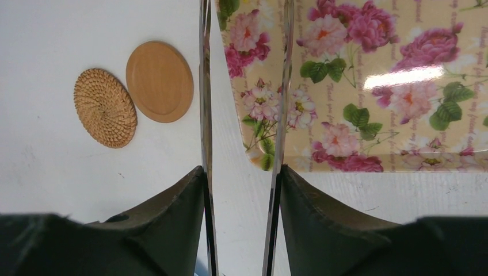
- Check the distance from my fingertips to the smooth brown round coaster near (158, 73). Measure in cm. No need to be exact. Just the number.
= 18
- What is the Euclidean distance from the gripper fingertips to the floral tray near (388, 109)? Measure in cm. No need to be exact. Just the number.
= 14
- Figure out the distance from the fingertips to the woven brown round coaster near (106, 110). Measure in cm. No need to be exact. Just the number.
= 26
